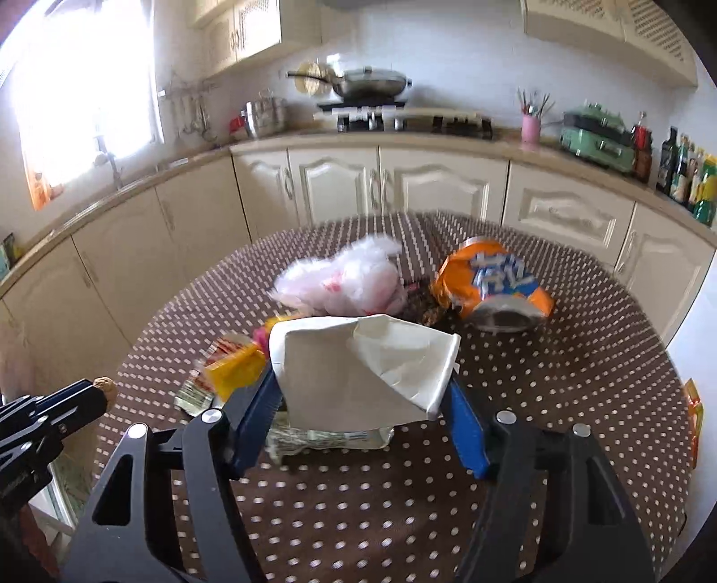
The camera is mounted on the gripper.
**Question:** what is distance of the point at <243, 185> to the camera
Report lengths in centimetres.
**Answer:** I'd estimate 123.8 cm.

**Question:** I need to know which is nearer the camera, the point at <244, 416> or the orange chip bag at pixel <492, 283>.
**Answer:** The nearer one is the point at <244, 416>.

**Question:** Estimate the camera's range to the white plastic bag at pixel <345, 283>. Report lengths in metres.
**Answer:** Roughly 0.188 m from the viewpoint.

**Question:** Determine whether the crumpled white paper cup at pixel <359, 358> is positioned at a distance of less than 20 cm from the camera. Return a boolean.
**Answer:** True

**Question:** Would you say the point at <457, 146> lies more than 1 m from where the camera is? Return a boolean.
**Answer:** False

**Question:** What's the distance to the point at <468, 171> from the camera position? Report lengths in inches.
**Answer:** It's about 27.1 in away.

